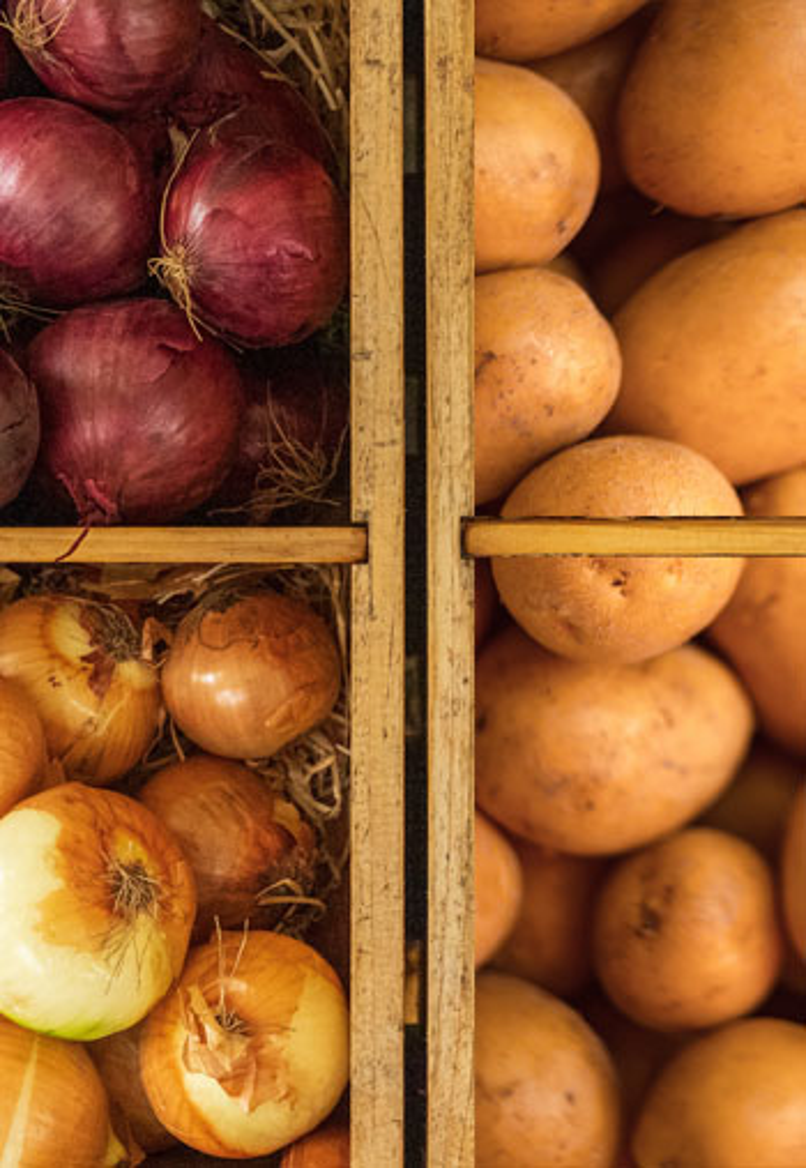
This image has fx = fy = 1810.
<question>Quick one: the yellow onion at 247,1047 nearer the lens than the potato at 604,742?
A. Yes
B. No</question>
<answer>A</answer>
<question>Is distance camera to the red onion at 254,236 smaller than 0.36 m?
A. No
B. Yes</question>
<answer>A</answer>
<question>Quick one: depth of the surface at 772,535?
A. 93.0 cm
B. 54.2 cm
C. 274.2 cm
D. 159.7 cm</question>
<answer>B</answer>
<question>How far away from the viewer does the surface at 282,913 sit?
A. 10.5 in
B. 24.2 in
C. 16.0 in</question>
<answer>B</answer>
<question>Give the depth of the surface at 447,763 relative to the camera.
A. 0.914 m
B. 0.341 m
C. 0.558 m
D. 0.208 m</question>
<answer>C</answer>
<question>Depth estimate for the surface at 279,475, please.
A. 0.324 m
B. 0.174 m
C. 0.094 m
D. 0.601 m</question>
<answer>D</answer>
